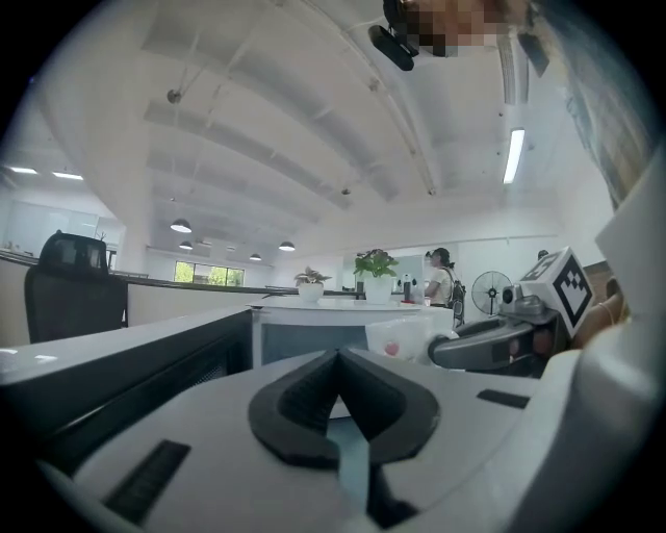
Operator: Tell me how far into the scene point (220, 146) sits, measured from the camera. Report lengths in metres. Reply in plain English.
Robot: The camera is separated from point (220, 146) by 2.329 m.
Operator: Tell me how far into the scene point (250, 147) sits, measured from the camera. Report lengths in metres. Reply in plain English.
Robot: The camera is separated from point (250, 147) by 2.557 m.
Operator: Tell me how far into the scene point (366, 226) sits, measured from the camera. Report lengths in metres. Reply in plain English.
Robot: The camera is separated from point (366, 226) by 4.558 m.
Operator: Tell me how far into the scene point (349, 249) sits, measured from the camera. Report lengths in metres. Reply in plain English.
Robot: The camera is separated from point (349, 249) by 4.844 m.
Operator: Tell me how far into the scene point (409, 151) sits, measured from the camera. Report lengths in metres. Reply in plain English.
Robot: The camera is separated from point (409, 151) by 2.229 m.
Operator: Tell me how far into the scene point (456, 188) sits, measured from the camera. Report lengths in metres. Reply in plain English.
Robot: The camera is separated from point (456, 188) by 2.958 m.
